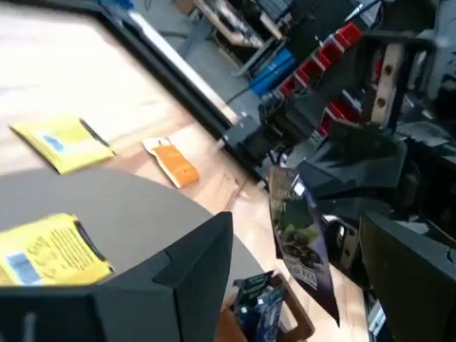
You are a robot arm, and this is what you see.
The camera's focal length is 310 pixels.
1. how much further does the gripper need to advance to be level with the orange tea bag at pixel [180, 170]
Approximately 30.6 centimeters.
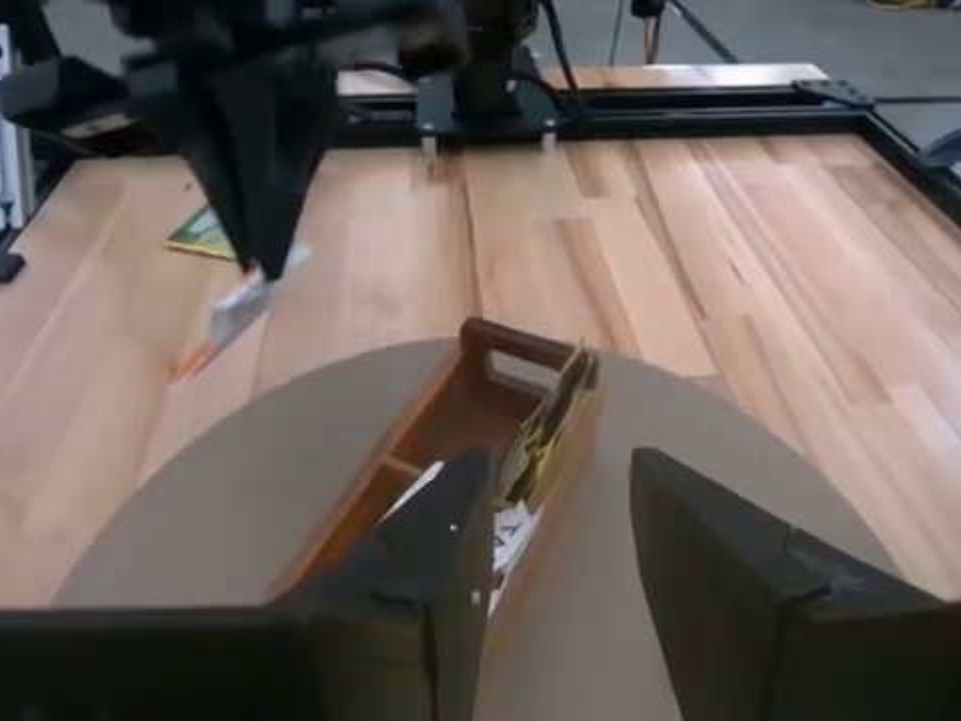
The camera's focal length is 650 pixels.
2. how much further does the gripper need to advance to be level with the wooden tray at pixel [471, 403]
Approximately 20.4 centimeters.
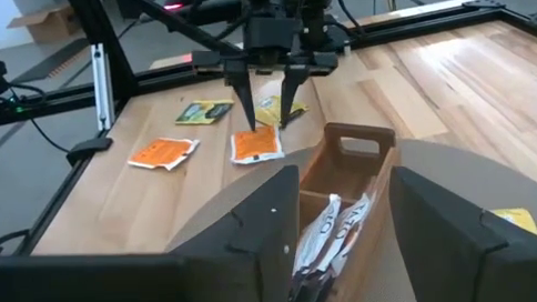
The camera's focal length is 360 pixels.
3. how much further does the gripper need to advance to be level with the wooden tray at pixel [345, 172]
Approximately 23.2 centimeters.
